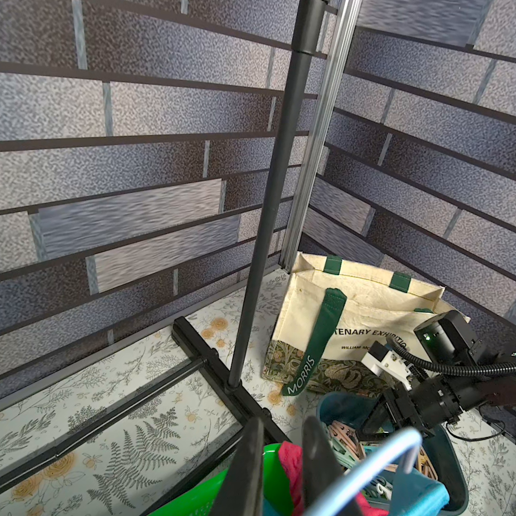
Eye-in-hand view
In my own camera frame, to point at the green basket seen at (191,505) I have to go down.
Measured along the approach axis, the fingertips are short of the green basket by 147 mm.
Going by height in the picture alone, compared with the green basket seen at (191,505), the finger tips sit higher.
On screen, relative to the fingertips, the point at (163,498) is lower.
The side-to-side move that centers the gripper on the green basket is 105 mm to the left.
